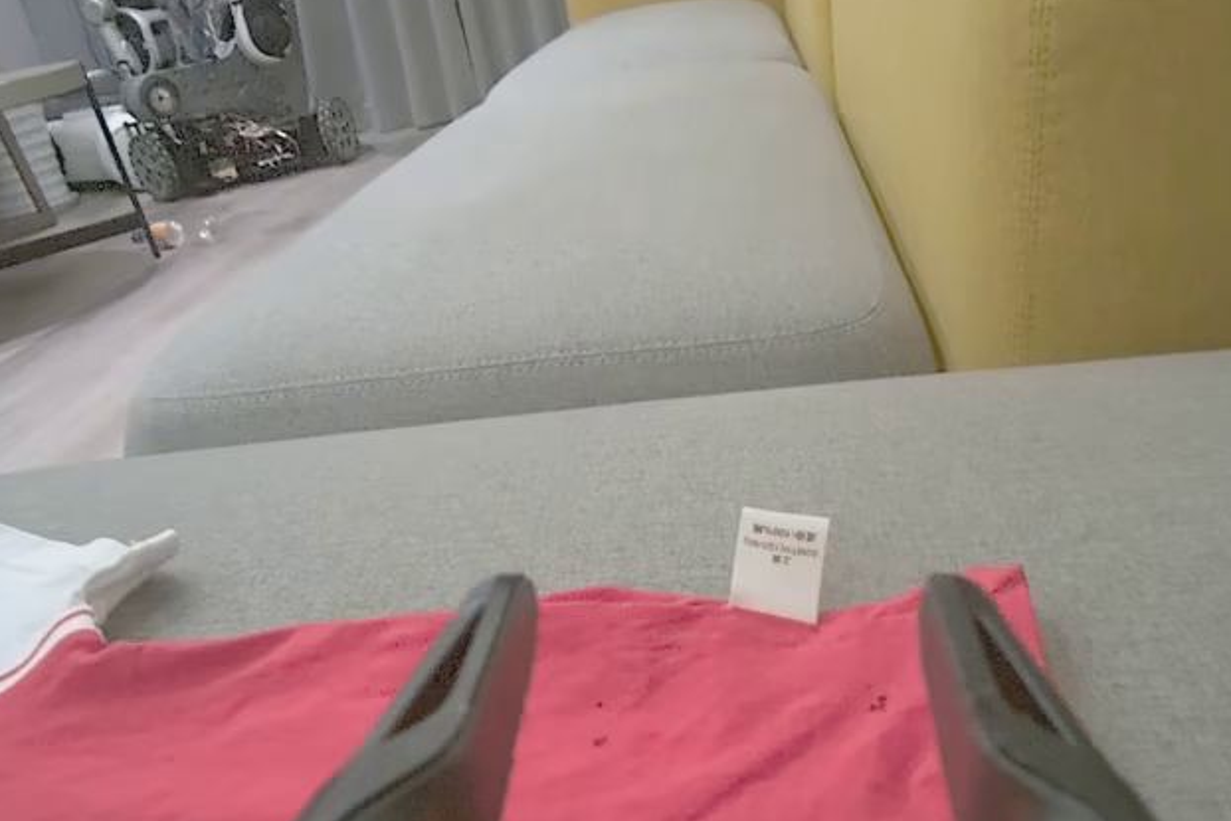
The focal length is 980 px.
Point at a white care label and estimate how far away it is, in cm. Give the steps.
Location: (778, 560)
Edges: (772, 614), (786, 514)
Span in pixels = √((786 − 772)² + (614 − 514)²) = 101 px
Real span ≈ 2.9 cm
Depth = focal length × real span ÷ span in pixels = 980 × 2.9 ÷ 101 = 28.1 cm
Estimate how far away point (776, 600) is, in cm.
27.4
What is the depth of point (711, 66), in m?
1.459
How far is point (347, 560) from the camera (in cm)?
33.9
